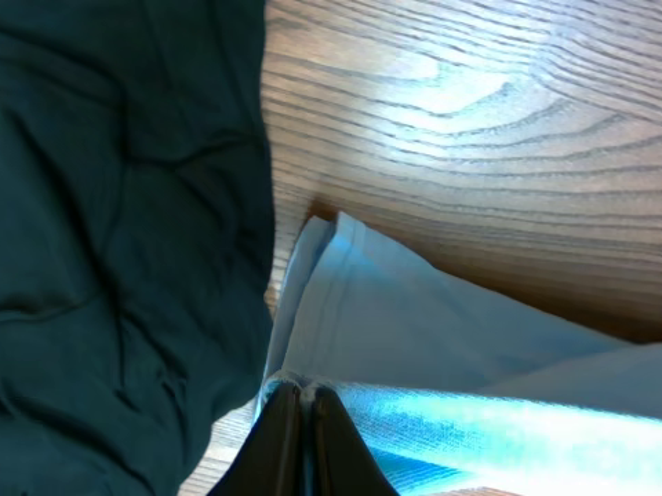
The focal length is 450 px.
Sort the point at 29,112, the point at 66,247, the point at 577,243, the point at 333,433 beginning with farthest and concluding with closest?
1. the point at 577,243
2. the point at 66,247
3. the point at 29,112
4. the point at 333,433

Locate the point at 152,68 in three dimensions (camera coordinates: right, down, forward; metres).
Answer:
(-0.091, -0.092, 0.224)

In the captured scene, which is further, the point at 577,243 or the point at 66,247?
the point at 577,243

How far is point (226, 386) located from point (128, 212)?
0.404 ft

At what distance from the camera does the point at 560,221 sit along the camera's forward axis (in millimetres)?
262

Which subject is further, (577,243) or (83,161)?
(577,243)

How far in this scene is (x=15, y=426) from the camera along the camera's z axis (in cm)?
27.5

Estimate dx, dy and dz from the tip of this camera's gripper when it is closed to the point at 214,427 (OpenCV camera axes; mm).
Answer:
(-78, 95, 221)

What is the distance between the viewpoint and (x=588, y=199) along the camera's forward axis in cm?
25.8

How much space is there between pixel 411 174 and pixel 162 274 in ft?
0.505

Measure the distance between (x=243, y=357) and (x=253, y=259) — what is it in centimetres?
6.5

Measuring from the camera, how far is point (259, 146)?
24.1 cm

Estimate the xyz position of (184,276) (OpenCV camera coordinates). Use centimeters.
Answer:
(-8.6, 1.6, 25.7)

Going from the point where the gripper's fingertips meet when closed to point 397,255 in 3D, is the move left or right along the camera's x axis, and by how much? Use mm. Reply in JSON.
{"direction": "right", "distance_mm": 44}

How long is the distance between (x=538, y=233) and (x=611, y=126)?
0.219 ft

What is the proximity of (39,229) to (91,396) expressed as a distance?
0.361 feet

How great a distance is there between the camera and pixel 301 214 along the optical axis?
0.854 feet

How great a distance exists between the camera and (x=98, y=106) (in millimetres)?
226

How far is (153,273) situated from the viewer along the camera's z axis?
0.840 ft

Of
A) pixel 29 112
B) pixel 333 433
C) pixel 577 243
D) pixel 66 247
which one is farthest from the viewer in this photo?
pixel 577 243

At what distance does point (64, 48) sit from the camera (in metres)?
0.220

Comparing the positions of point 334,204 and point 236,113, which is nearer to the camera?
point 236,113

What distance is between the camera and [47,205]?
233mm

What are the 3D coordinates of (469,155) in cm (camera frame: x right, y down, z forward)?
(7.5, -5.1, 24.8)

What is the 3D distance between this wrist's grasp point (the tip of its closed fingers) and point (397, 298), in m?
0.162

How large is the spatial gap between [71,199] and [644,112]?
309 millimetres

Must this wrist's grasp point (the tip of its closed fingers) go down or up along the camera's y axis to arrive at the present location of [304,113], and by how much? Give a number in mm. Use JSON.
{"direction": "up", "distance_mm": 106}
